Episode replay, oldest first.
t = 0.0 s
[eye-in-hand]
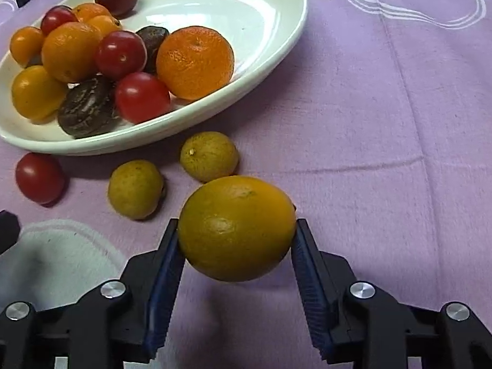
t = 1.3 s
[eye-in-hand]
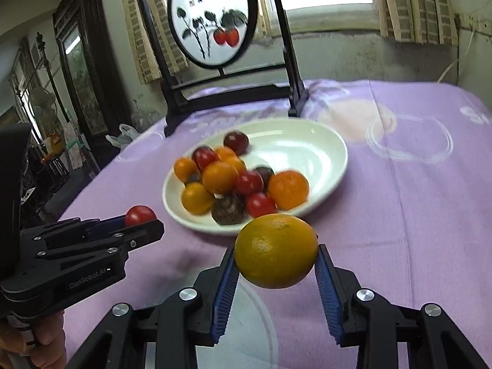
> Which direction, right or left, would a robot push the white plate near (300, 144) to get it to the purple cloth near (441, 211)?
right
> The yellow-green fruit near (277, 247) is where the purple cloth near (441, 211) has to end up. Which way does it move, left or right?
left
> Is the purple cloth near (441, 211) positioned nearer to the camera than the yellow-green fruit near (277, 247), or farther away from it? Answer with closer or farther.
farther
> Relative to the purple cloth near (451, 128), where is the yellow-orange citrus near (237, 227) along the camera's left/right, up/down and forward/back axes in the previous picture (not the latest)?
120 mm left / 34 mm down / 59 mm back
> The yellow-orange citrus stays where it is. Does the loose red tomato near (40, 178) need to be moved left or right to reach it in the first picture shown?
right
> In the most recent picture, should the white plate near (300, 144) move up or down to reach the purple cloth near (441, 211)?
down
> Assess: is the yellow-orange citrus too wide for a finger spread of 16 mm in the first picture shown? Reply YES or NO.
YES
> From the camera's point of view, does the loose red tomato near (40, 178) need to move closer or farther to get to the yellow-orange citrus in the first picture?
closer
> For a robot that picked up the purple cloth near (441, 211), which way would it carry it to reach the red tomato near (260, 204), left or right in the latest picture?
left
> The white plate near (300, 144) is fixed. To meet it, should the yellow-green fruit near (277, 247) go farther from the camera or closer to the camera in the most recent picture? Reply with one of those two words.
farther
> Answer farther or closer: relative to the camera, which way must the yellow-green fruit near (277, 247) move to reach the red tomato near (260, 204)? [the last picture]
farther
